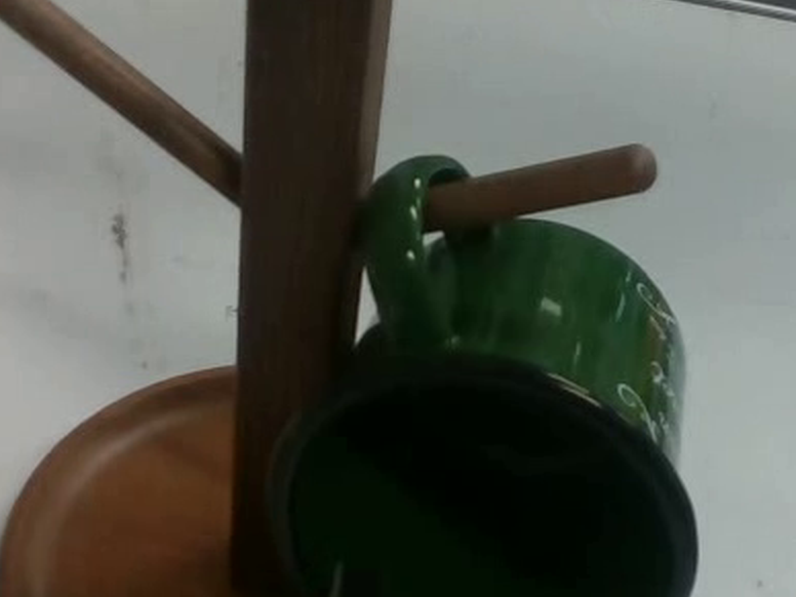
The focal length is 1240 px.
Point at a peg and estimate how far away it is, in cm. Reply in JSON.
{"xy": [536, 187], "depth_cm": 24.1}
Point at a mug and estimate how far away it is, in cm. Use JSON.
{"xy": [497, 493], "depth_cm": 30.6}
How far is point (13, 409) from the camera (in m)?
0.398
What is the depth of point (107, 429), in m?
0.363
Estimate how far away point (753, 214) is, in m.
0.539
